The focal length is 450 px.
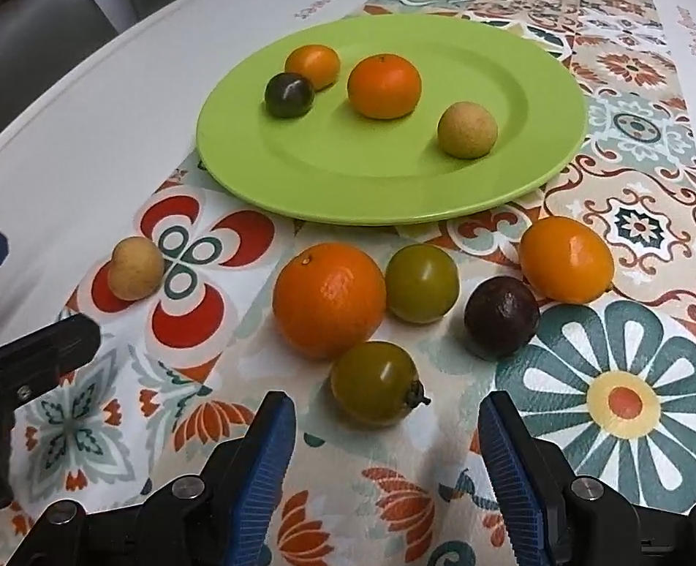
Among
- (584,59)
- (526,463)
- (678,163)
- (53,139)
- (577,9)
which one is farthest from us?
(577,9)

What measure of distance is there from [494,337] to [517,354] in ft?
0.057

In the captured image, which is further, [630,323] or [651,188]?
[651,188]

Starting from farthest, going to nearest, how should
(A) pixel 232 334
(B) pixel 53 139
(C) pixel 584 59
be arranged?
(B) pixel 53 139, (C) pixel 584 59, (A) pixel 232 334

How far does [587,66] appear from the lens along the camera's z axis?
10.51 inches

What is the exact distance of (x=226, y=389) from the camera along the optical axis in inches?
6.30

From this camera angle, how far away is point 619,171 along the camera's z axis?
0.200 meters

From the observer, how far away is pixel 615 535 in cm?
5.8

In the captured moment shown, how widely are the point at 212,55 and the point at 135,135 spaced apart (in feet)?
0.382

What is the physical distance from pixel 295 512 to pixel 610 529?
3.91 inches

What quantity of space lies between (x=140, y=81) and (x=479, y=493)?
39.2 cm

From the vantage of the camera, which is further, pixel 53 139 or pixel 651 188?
pixel 53 139

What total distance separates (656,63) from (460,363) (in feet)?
1.038

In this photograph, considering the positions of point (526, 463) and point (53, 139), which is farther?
point (53, 139)

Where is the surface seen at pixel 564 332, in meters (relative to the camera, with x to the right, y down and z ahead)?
(0.079, 0.019, 0.153)

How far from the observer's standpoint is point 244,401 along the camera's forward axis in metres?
0.156

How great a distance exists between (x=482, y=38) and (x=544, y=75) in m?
0.063

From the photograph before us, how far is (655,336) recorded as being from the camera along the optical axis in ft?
0.479

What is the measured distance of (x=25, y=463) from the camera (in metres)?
0.149

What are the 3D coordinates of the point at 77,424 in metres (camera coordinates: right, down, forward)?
(-0.114, 0.059, 0.158)

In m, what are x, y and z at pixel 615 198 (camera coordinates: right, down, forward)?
(0.130, -0.042, 0.190)

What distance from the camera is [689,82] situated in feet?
0.826

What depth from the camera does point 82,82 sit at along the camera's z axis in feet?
1.228
